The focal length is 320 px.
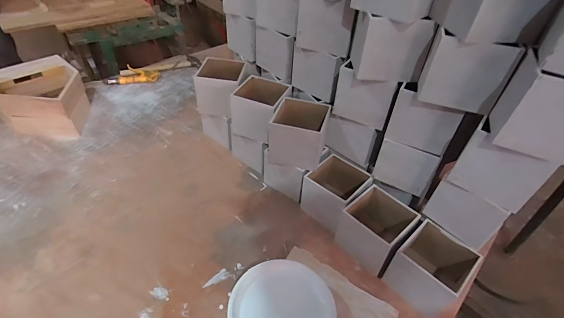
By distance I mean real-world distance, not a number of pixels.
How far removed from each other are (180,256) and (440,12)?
0.640 metres

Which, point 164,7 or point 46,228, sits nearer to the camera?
point 46,228

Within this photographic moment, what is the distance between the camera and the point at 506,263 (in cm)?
137.0

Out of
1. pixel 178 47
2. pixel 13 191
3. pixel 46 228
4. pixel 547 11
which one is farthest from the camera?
pixel 178 47

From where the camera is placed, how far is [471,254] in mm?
569

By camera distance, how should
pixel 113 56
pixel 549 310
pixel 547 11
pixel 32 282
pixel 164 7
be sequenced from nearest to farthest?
pixel 547 11, pixel 32 282, pixel 549 310, pixel 113 56, pixel 164 7

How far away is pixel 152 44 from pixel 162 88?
140.4 cm

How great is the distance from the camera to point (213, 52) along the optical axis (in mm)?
1347

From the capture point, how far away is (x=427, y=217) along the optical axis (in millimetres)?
616

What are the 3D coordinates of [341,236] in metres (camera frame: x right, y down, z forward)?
(0.125, 0.163, 0.668)

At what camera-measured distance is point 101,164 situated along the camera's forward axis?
2.709ft

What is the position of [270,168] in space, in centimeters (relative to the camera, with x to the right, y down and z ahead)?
(-2.8, 2.4, 77.6)

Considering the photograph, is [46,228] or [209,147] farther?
[209,147]

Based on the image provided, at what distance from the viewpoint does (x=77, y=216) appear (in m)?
0.695

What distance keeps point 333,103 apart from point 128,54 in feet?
7.248

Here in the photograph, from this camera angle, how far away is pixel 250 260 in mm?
653

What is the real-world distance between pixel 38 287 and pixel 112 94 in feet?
2.206

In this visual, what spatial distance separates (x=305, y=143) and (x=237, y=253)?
0.271m

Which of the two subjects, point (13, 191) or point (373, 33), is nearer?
point (373, 33)

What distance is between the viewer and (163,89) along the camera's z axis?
1.113 m

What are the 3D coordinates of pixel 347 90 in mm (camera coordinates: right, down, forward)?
(134, -140, 652)

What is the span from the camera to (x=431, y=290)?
1.745 ft

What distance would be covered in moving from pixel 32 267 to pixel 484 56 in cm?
86.5
